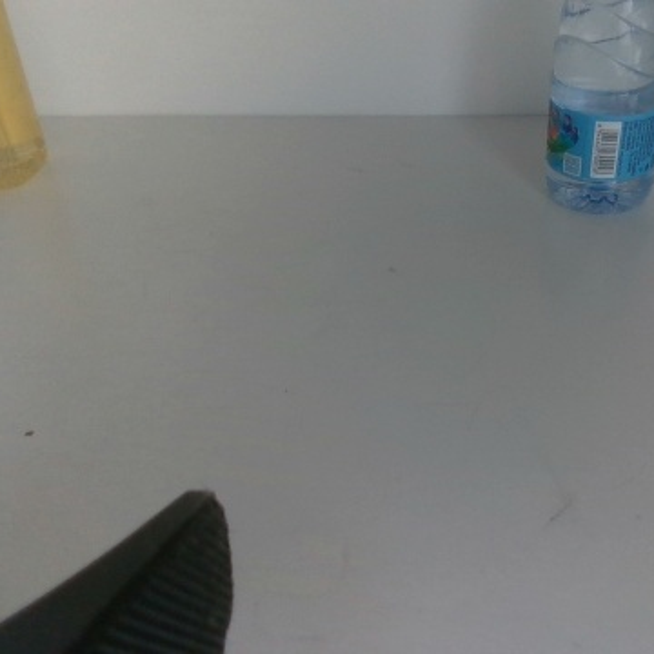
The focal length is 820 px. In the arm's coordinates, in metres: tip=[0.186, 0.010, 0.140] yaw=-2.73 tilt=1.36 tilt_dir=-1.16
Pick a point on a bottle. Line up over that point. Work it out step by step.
Bottle: at (611, 48)
Where the gripper would land: below the picture
Offset right in the picture ~ 0.081 m
Offset up in the picture ~ 0.354 m
Picture right, in the arm's axes = (cos(yaw), sin(yaw)) = (cos(-2.73), sin(-2.73)) = (-0.916, -0.400)
Picture up, in the arm's axes = (-sin(yaw), cos(yaw)) = (0.400, -0.916)
Move = offset right * picture right + offset up * picture up = 0.081 * (-0.916, -0.400) + 0.354 * (0.400, -0.916) = (0.067, -0.357) m
Target = tip + move = (0.186, 0.010) + (0.067, -0.357) = (0.253, -0.347) m
Length of the move = sqrt(0.067**2 + (-0.357)**2) = 0.363 m
Already lined up (within 0.02 m)? 0.363 >= 0.02, so no
